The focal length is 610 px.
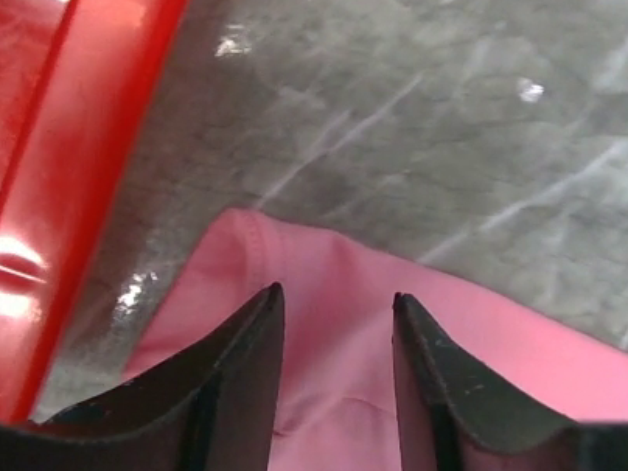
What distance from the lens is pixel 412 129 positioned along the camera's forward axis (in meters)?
0.171

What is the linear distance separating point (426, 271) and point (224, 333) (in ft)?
0.252

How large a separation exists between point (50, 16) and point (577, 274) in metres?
0.165

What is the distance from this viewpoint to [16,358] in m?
0.091

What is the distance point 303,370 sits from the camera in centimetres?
17.7

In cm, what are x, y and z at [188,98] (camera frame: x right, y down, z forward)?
(-3.2, -3.6, 16.2)

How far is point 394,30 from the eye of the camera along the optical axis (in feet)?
0.539

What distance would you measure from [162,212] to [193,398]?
9.2 cm

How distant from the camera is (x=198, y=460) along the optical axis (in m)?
0.066

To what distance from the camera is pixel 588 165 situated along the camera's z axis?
0.590 ft

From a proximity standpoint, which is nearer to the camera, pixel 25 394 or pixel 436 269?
pixel 25 394

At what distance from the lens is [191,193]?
0.167m

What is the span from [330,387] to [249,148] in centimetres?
7.3

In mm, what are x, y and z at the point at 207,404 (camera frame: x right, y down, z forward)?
(-14, 23, 82)

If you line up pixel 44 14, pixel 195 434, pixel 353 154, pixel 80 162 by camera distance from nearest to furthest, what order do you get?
pixel 195 434, pixel 80 162, pixel 44 14, pixel 353 154

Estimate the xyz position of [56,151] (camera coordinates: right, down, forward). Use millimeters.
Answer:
(-35, -12, 86)

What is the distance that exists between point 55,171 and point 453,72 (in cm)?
11.7

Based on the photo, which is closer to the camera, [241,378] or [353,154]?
[241,378]

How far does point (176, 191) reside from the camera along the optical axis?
0.546ft

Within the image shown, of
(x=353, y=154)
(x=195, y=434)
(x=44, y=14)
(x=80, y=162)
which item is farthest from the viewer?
(x=353, y=154)

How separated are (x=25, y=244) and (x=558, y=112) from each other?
0.148 metres

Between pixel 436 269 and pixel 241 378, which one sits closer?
pixel 241 378

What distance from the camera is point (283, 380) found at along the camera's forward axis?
17.7 cm
